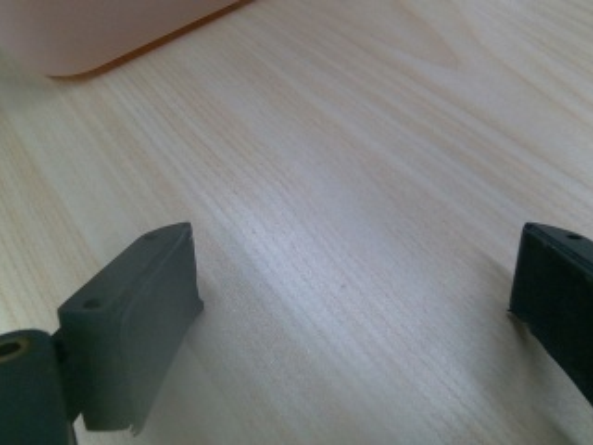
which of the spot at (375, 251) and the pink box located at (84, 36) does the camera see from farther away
The pink box located at (84, 36)
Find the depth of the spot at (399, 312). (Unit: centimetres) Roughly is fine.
13 cm
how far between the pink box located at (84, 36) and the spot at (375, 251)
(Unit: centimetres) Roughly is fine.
16 cm
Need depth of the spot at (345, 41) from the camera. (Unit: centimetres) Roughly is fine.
20 cm
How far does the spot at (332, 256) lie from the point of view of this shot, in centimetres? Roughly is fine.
14 cm
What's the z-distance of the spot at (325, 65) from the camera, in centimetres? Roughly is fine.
19 cm
